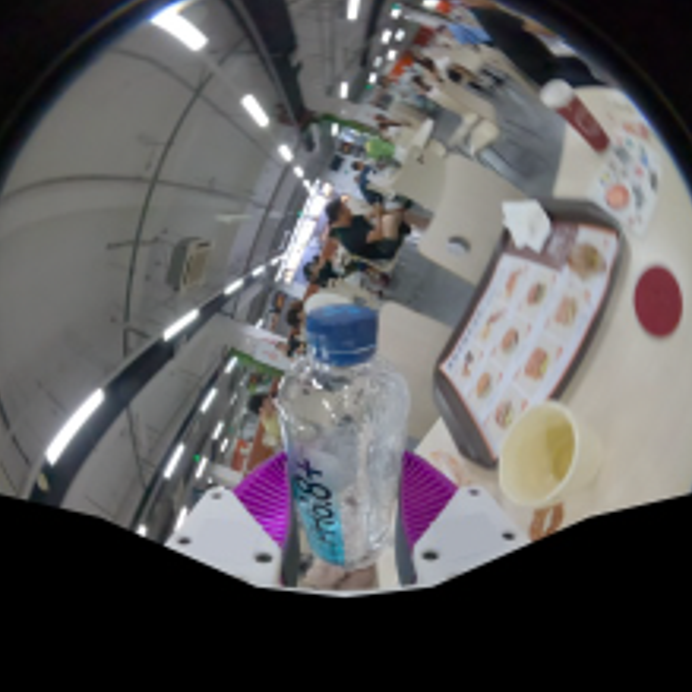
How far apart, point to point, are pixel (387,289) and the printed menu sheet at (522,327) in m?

3.47 m

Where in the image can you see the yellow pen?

can't see any yellow pen

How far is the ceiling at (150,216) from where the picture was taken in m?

2.76 m

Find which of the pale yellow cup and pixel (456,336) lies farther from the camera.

pixel (456,336)

